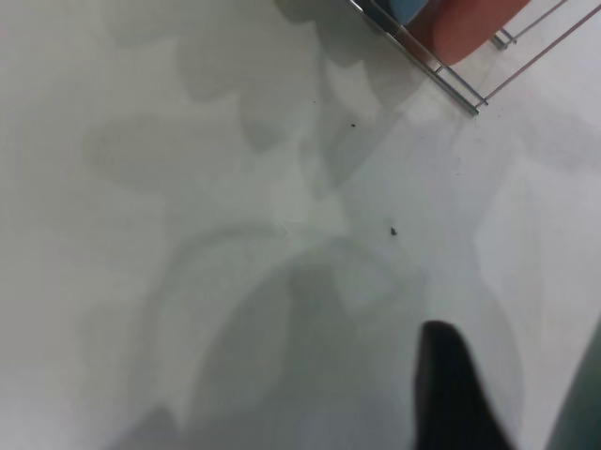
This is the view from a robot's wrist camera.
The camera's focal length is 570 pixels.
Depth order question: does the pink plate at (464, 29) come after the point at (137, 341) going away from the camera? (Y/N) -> Y
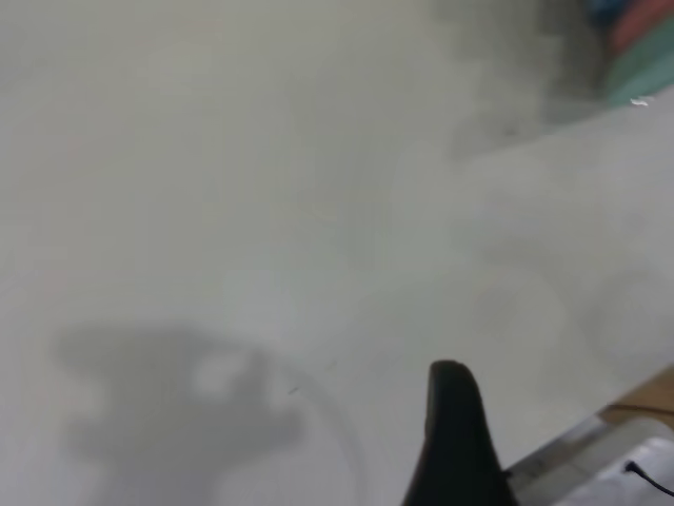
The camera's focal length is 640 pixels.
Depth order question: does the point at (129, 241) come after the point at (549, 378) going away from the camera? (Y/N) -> N
